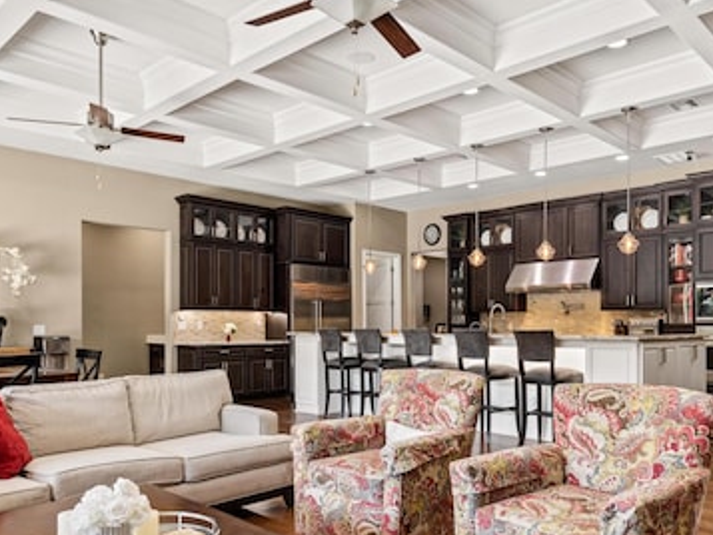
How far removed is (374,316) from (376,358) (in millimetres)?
3889

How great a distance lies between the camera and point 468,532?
7.34ft

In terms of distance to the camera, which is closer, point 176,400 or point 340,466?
point 340,466

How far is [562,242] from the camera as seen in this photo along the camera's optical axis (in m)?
8.55

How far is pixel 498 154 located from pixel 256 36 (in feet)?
12.2

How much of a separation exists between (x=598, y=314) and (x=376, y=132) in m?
3.86

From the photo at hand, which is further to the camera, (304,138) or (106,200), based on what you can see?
(106,200)

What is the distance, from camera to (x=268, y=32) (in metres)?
4.62

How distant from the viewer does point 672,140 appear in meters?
6.57

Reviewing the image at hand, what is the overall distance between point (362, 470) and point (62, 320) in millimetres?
5751

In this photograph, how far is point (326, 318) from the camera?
9.73 meters

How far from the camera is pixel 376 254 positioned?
10.3m

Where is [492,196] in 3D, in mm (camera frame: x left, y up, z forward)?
(-2054, 1040, 9575)

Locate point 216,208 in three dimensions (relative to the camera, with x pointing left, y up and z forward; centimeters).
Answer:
(189, 78, 899)

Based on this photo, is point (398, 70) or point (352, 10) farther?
point (398, 70)

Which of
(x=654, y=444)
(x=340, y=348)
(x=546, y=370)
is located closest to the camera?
(x=654, y=444)

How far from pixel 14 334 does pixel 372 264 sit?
16.9 feet

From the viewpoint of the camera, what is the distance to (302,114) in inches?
262

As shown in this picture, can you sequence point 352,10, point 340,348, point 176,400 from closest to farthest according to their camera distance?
point 352,10
point 176,400
point 340,348

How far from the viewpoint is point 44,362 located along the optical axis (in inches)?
272

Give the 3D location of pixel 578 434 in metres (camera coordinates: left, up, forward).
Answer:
(-0.93, -0.70, 2.55)

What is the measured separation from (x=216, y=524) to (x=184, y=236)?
6.92 m

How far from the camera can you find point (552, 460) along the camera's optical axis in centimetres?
251
